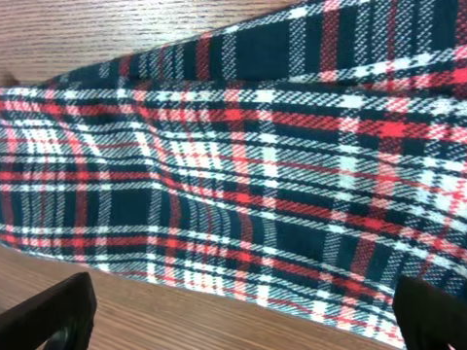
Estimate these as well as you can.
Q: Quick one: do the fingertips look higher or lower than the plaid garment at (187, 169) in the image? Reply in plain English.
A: In the image, the fingertips appear lower than the plaid garment at (187, 169).
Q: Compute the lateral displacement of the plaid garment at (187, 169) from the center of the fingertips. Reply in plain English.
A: For the fingers to line up with the plaid garment at (187, 169), the hand should shift 1.1 inches to the left.
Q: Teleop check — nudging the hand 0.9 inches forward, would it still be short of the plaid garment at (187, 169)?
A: yep
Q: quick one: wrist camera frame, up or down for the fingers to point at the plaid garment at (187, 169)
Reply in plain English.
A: To be aimed dead at the plaid garment at (187, 169), I should move in my camera view up.
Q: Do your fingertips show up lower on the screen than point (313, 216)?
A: Yep.
